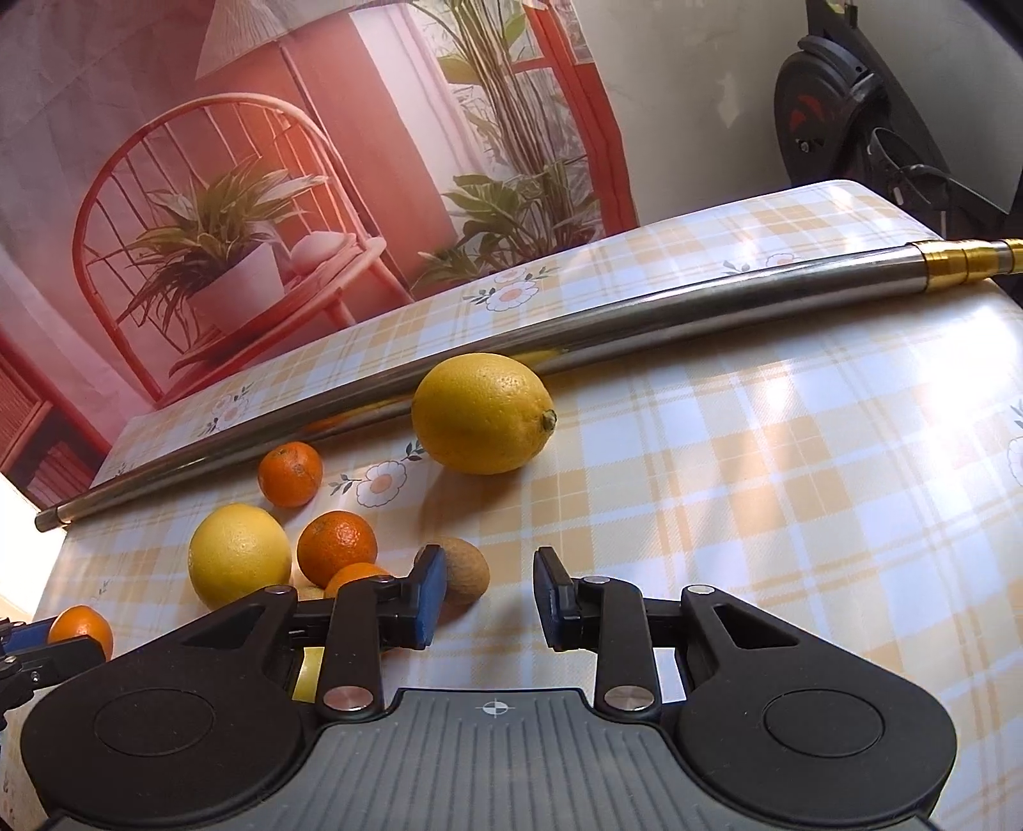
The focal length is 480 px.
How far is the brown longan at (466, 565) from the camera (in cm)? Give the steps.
True span ≈ 2.8 cm
Endpoints: (465, 540), (468, 606)
Apparent span = √((468 − 465)² + (606 − 540)²) = 66 px
Depth = focal length × true span / apparent span = 480 × 2.8 / 66 = 20.4 cm
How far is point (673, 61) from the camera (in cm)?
91.1
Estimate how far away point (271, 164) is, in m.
0.546
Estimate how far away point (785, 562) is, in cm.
15.1
